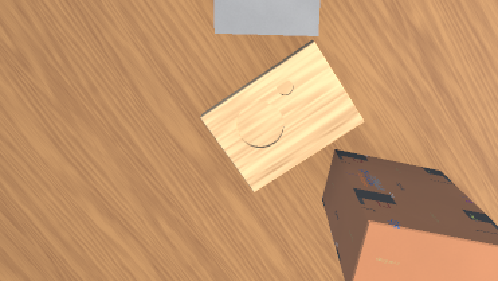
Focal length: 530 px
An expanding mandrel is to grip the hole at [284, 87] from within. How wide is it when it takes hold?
11 millimetres

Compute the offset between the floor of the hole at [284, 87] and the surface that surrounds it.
4 millimetres

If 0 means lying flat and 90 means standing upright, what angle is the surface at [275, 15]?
0°

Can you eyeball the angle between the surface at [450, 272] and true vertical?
90°

